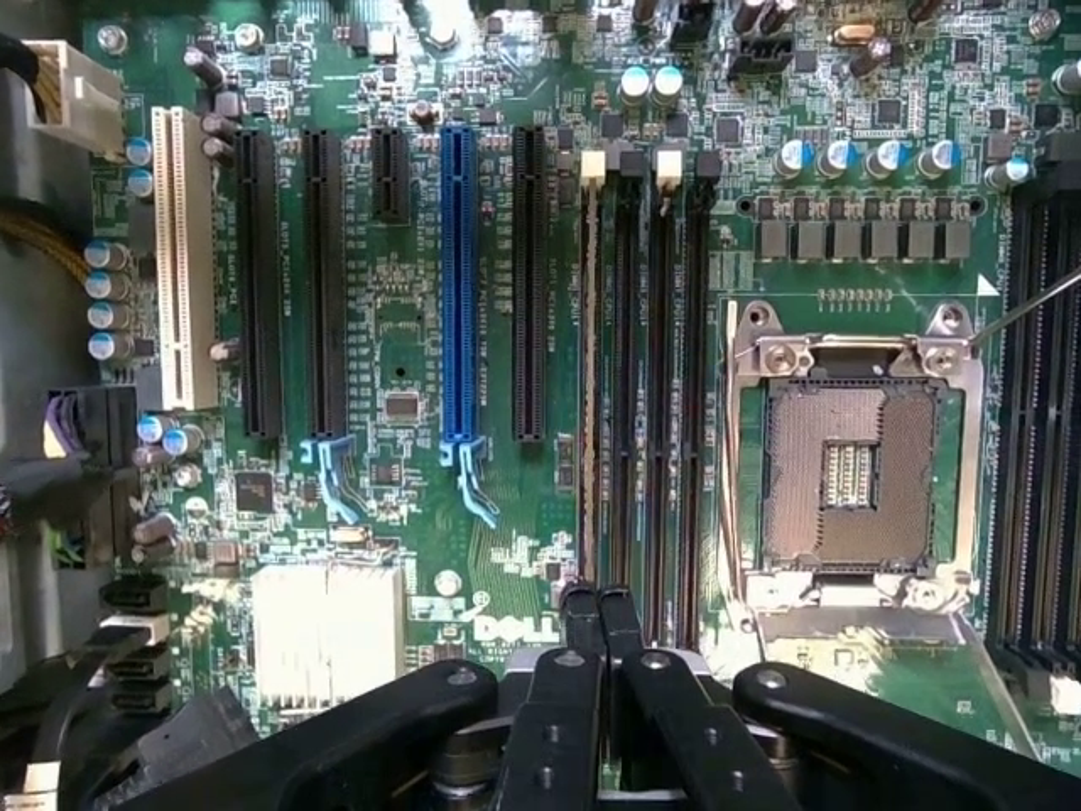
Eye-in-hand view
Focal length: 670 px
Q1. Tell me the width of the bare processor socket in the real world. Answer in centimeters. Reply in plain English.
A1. The width across the bare processor socket works out to 4.7 centimetres.

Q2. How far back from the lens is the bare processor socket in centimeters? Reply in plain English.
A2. The bare processor socket lies at roughly 19.7 centimetres from the camera.

